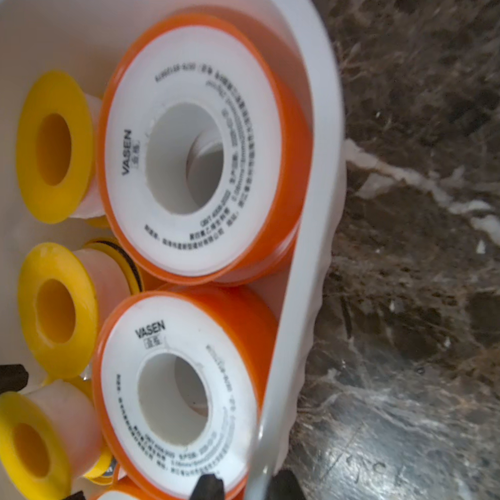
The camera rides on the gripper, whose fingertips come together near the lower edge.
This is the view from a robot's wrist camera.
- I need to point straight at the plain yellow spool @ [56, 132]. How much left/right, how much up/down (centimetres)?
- Move 8 cm to the left and 8 cm up to align with the plain yellow spool @ [56, 132].
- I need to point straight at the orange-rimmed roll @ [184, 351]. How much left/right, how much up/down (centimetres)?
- Move 2 cm to the left and 2 cm up to align with the orange-rimmed roll @ [184, 351].
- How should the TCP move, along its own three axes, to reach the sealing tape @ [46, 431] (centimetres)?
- In the gripper frame, the offset from the fingertips to the sealing tape @ [46, 431] is 9 cm to the left, 3 cm down and 4 cm forward.
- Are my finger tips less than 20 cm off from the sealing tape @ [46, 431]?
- Yes.
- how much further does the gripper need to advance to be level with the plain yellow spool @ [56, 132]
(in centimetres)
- The plain yellow spool @ [56, 132]: 10 cm.
